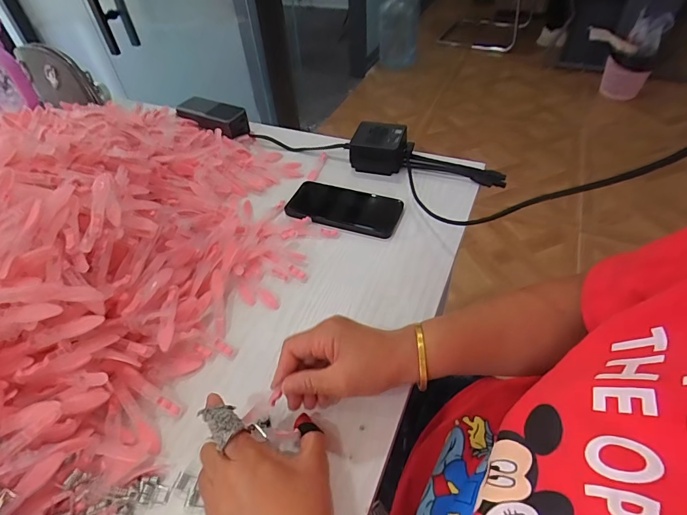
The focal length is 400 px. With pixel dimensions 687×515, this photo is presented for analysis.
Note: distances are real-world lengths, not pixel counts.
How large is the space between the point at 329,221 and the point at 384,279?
0.12 m

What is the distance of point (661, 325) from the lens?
0.803 feet

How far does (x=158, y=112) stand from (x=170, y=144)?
0.19m

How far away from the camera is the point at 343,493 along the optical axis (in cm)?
32.6

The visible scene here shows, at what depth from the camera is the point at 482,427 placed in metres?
0.39

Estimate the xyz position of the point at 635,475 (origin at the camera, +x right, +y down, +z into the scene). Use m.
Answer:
(0.153, 0.114, 0.208)

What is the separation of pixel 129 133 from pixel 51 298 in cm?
33.6

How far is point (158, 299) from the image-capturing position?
426mm

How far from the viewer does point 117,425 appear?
0.36 m

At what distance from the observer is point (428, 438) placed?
43.0 centimetres

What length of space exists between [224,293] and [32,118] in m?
0.41

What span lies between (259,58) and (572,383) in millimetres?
1637

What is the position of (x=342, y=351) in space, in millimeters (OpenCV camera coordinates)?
(-1, 77, 325)

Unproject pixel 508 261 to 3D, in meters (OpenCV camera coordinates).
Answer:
(0.680, 0.017, 1.638)

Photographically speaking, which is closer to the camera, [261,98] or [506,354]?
[506,354]

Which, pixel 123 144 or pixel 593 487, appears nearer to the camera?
pixel 593 487

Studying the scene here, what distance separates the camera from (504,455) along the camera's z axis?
0.28 meters

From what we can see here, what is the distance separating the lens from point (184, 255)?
0.47 metres

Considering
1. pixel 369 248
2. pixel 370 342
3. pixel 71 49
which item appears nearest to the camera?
pixel 370 342

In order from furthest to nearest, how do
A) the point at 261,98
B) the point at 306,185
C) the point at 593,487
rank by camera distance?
the point at 261,98 > the point at 306,185 > the point at 593,487

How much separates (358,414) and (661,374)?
0.756 ft

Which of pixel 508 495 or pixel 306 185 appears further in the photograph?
pixel 306 185

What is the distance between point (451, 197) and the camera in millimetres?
611
